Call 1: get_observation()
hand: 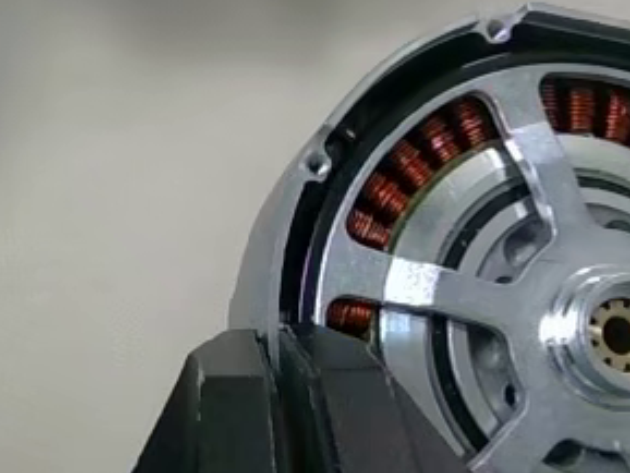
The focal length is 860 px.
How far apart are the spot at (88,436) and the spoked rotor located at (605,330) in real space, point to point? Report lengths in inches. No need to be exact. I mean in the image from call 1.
3 inches
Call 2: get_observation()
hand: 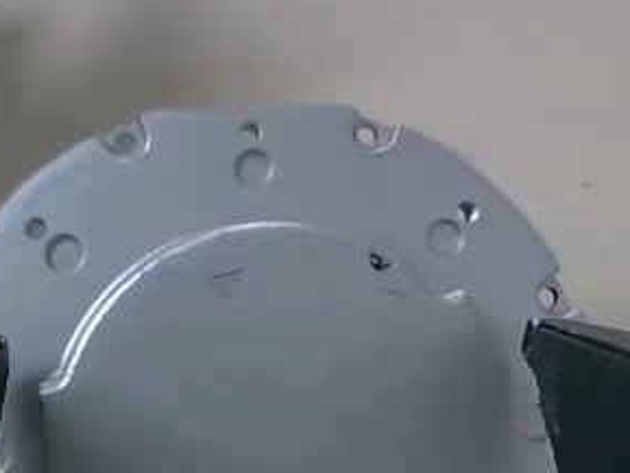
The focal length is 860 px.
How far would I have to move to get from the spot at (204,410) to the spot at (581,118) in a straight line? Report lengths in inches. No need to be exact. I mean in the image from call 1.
3 inches
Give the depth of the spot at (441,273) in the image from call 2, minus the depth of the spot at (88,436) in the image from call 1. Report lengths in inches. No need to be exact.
-1 inch
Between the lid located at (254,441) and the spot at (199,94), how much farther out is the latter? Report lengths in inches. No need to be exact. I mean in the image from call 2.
4 inches
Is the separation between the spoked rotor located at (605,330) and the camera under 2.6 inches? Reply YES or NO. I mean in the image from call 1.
NO
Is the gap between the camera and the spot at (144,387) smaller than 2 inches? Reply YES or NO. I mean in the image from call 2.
NO
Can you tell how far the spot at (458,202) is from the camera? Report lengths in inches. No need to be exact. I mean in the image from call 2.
4 inches
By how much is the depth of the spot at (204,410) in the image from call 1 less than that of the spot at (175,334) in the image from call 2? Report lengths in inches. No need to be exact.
1 inch
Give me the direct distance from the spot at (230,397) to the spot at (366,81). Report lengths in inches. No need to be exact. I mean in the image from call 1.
2 inches
